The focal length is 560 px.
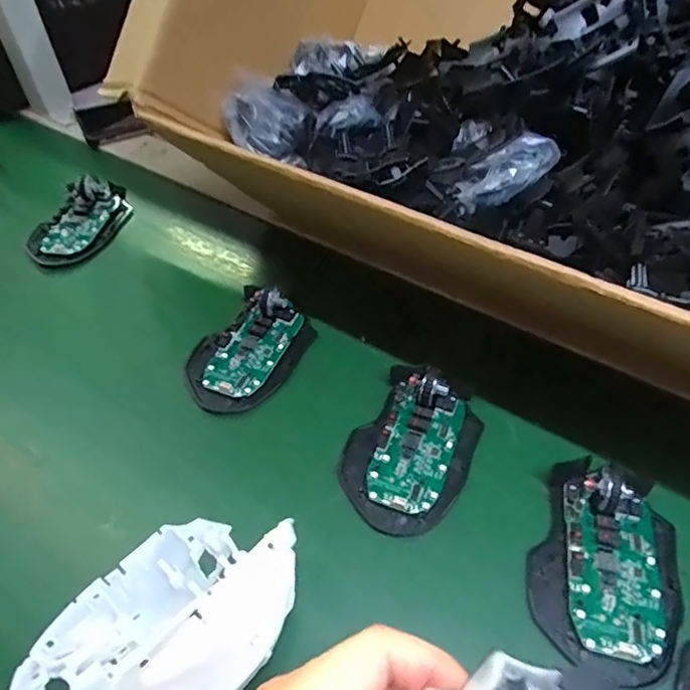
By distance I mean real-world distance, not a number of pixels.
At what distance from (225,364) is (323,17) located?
0.319m

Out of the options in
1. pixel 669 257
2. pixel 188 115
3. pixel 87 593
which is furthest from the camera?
pixel 188 115

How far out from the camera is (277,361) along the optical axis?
1.320ft

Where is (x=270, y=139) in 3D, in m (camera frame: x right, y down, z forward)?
(-0.058, -0.159, 0.429)

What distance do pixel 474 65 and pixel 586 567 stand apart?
1.102 feet

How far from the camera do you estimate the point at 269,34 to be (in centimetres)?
44.7

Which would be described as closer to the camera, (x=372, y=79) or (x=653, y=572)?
(x=653, y=572)

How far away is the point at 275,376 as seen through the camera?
15.51 inches

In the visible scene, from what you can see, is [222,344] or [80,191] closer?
[222,344]

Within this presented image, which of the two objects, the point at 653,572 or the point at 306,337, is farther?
the point at 306,337

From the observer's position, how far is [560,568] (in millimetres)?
298

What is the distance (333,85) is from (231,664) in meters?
0.404

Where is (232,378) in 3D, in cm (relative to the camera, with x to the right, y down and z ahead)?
(-7.9, 2.4, 38.9)

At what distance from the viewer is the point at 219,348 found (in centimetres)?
40.7

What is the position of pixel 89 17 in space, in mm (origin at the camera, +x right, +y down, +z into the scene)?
(-382, -488, 830)

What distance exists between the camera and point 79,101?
2.331 ft

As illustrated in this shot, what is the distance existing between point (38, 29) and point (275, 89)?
36.3 cm

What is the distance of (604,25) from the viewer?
1.219 ft

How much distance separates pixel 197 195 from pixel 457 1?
0.342 m

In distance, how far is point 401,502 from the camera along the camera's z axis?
0.320m

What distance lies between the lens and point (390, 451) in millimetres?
346

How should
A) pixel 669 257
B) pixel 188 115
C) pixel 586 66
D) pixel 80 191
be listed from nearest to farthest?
1. pixel 669 257
2. pixel 586 66
3. pixel 188 115
4. pixel 80 191

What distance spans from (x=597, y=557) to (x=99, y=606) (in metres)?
0.262
